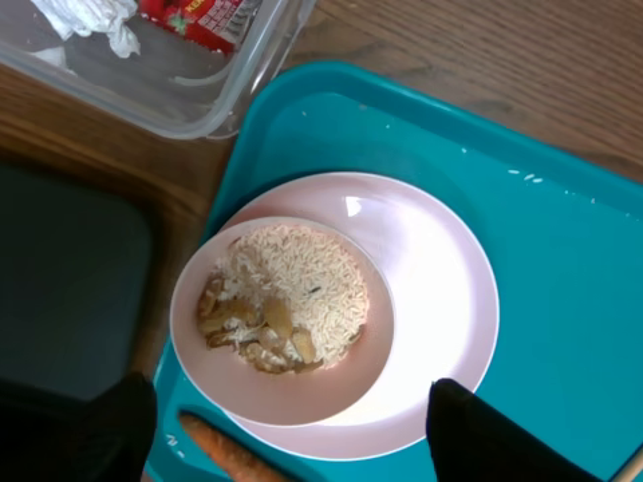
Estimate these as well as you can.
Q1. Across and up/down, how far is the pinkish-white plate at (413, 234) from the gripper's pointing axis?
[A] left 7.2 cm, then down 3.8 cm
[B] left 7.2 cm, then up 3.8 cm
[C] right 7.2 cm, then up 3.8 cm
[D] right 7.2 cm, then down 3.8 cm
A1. D

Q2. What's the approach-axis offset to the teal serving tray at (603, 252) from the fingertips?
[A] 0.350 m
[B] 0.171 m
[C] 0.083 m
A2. B

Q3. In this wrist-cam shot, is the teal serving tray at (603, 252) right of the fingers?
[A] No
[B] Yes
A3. B

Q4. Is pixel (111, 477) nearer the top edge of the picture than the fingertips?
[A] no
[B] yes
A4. A

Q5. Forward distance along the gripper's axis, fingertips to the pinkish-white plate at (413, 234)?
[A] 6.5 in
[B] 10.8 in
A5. A

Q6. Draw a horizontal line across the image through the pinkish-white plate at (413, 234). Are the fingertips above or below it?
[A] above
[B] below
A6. B

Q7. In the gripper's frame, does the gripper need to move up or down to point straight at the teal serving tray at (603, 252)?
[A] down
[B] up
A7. A

